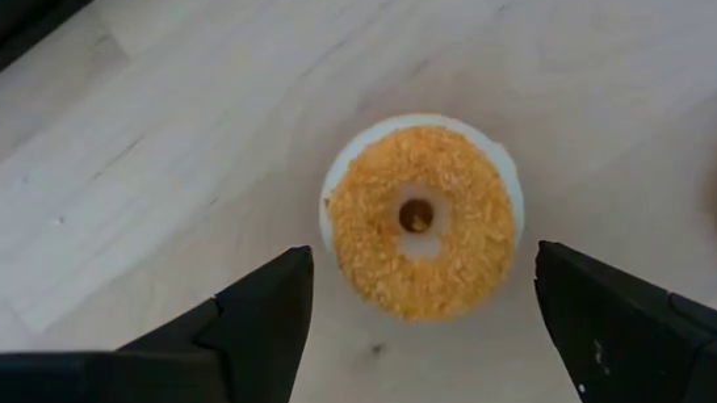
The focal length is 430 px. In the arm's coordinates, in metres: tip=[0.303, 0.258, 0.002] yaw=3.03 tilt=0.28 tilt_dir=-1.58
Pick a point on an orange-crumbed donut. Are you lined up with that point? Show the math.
Orange-crumbed donut: pixel (435, 288)
Spot straight below the gripper: (420, 254)
Offset right in the picture ≈ 0.004 m
Offset up in the picture ≈ -0.010 m
Picture right, in the arm's axes = (cos(yaw), sin(yaw)) = (cos(3.03), sin(3.03)) = (-0.994, 0.111)
Picture up, in the arm's axes = (-sin(yaw), cos(yaw)) = (-0.111, -0.994)
Move = offset right × picture right + offset up × picture up = 0.004 × (-0.994, 0.111) + (-0.010) × (-0.111, -0.994) = (-0.003, 0.010) m
Target = tip + move = (0.303, 0.258) + (-0.003, 0.010) = (0.300, 0.268) m
Distance to move = √((-0.003)² + 0.010²) = 0.010 m
Lined up (within 0.02 m)? 0.010 < 0.02, so yes
